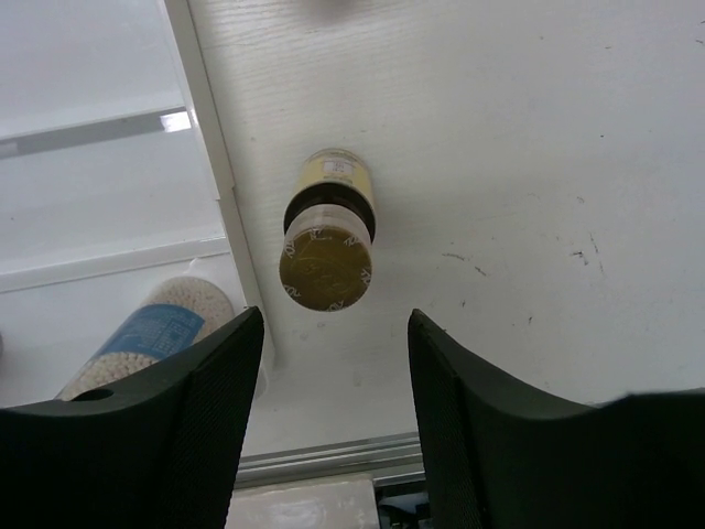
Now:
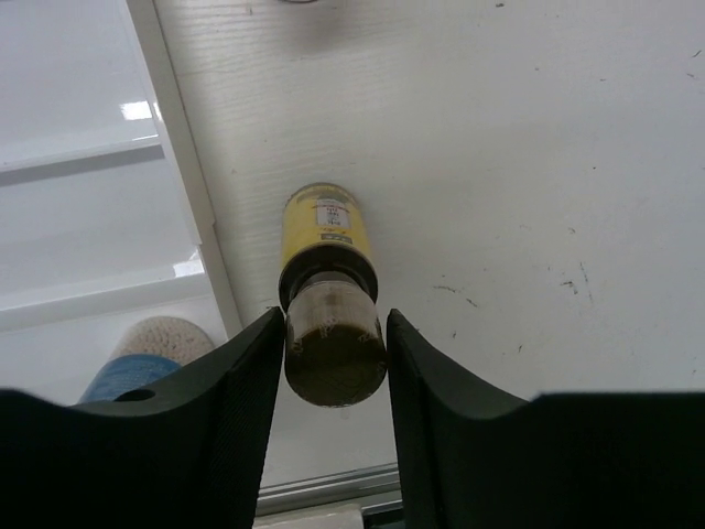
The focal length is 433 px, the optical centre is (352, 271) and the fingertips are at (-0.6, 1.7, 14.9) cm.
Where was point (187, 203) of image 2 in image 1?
[209, 164]
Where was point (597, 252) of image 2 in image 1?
[607, 223]
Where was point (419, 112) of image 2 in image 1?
[427, 82]
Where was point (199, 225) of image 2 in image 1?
[219, 185]
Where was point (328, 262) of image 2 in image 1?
[329, 196]
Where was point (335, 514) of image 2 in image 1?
[347, 484]
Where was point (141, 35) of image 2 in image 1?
[170, 11]
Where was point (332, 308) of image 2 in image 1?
[323, 218]
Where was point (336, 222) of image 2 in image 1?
[340, 170]
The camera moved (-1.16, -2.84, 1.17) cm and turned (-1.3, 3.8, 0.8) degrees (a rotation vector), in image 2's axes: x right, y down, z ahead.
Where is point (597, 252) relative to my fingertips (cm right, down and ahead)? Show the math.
Same point in image 1: (607, 223)
Lens distortion: small
Without the rotation = (607, 223) rotated by (1.3, -3.8, -0.8) degrees = (570, 212)
Parallax in y = 212 - 252 = -40 px
Pixels from centre = 212 - 271 = -59 px
Depth = (focal length * move down - pixels from centre * move ahead) / parallax = (433 * (-2.84) - (-59) * 1.17) / (-40) = (-1229.72 - (-69.03)) / (-40) = -1160.69 / (-40) = 29.0 cm
Right of the camera ~ 16.6 cm
Down from the camera ~ -1.2 cm
Offset = (right, down, depth) - fingertips = (16.6, -1.2, 29.0) - (-0.6, 1.7, 14.9) = (17.2, -2.9, 14.1) cm
Between the fingers? no
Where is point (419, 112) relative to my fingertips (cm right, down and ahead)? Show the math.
Same point in image 1: (427, 82)
Lens distortion: small
Without the rotation = (427, 82) rotated by (1.3, -3.8, -0.8) degrees = (396, 71)
Parallax in y = 71 - 112 = -41 px
Pixels from centre = 71 - 271 = -200 px
Depth = (focal length * move down - pixels from centre * move ahead) / parallax = (433 * (-2.84) - (-200) * 1.17) / (-41) = (-1229.72 - (-234)) / (-41) = -995.72 / (-41) = 24.3 cm
Right of the camera = (x - centre x) * depth / focal length = (419 - 352) * 24.3 / 433 = 3.8 cm
Down from the camera = (y - centre y) * depth / focal length = (112 - 271) * 24.3 / 433 = -8.9 cm
Offset = (right, down, depth) - fingertips = (3.8, -8.9, 24.3) - (-0.6, 1.7, 14.9) = (4.4, -10.6, 9.4) cm
Between the fingers? no
